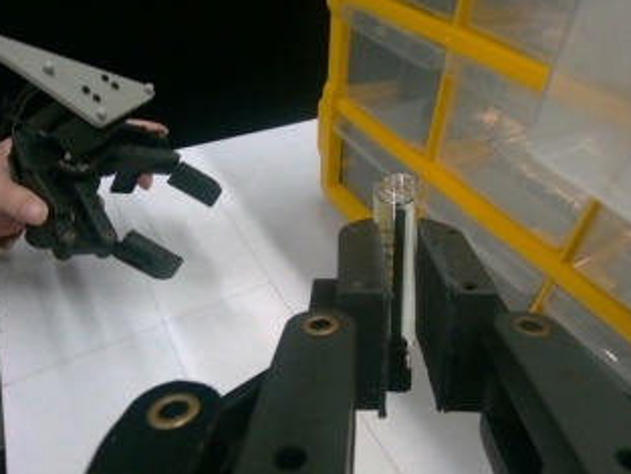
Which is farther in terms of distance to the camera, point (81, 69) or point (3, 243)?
point (3, 243)

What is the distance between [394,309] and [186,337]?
0.289 metres

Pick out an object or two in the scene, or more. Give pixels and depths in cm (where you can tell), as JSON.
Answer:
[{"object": "clear tube", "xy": [396, 230]}, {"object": "yellow organizer", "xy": [573, 146], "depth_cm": 13.5}]

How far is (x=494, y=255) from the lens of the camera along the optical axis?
0.286 meters

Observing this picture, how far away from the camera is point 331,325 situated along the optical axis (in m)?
0.071

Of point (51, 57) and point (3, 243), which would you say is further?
point (3, 243)

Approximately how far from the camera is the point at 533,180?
0.820ft

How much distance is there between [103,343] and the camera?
13.53 inches

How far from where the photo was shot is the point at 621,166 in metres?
0.125

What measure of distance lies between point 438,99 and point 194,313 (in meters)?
0.250

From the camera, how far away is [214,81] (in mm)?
1034

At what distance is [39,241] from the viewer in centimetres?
37.1

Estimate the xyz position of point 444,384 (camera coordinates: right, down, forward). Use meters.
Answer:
(0.024, 0.027, 0.078)

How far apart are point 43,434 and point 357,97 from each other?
13.23 inches

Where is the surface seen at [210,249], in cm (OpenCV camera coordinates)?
(-9.7, 1.1, 42.2)

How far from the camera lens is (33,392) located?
1.033 ft

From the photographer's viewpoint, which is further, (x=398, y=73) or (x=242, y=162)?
(x=242, y=162)
